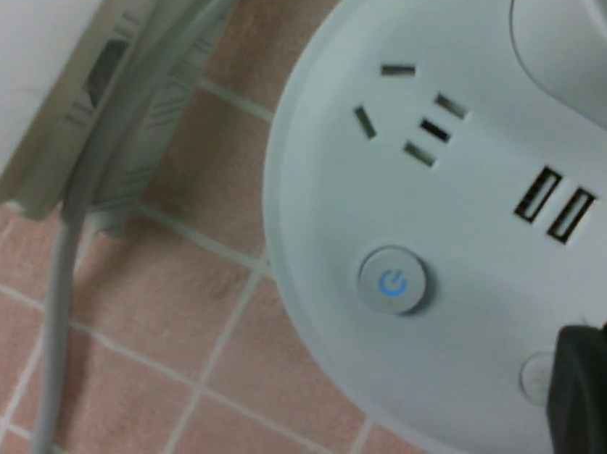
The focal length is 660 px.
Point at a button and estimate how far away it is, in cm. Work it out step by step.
Position in the image: (393, 279)
Edges: (359, 274), (425, 286)
Size in pixels = sqrt((425 - 359)**2 + (286 - 274)**2) = 67 px
Real size ~ 1.5 cm
Depth = focal length * real size / size in pixels = 660 * 1.5 / 67 = 14.8 cm
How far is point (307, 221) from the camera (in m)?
0.153
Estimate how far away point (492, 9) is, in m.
0.144
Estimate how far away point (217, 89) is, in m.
0.182
